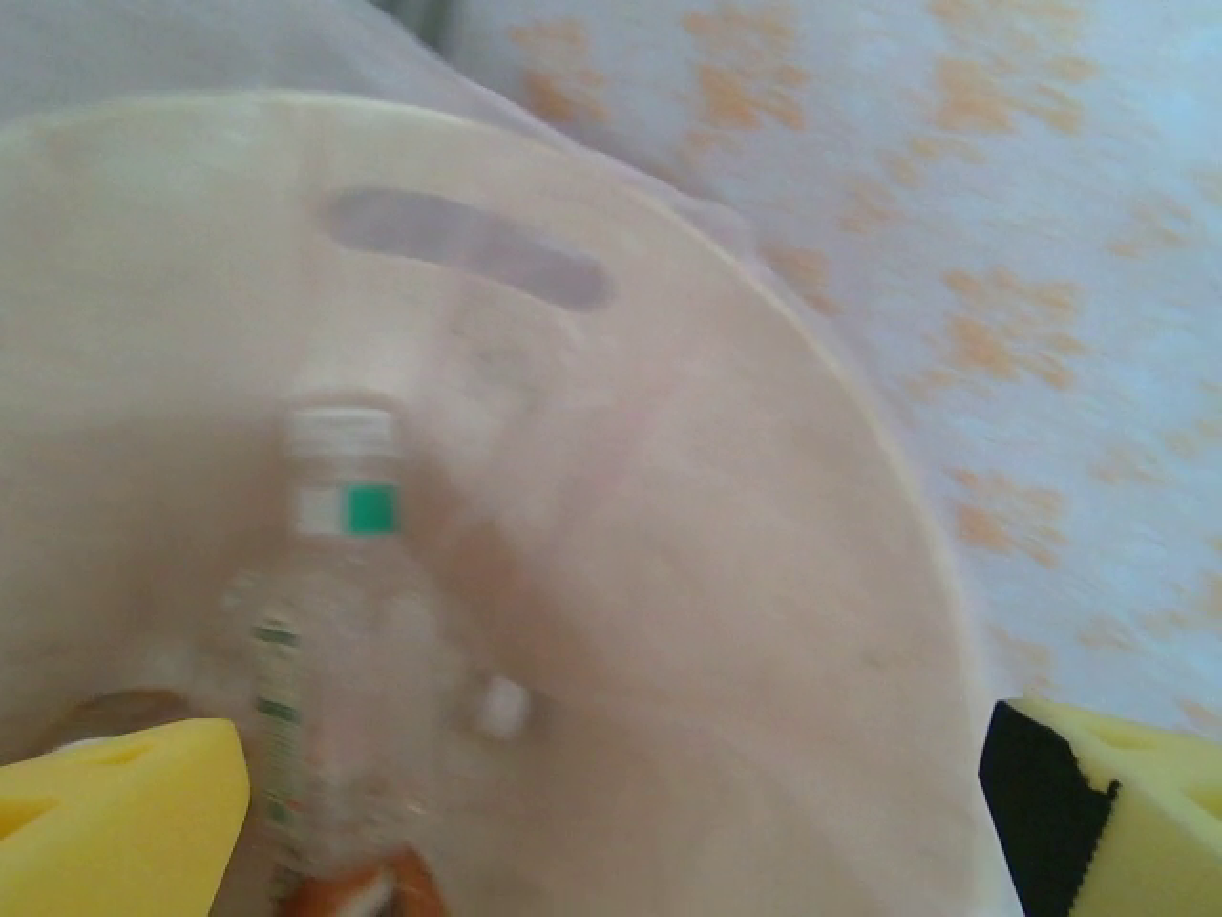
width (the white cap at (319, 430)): 18 mm
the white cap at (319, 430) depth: 280 mm
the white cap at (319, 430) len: 39 mm
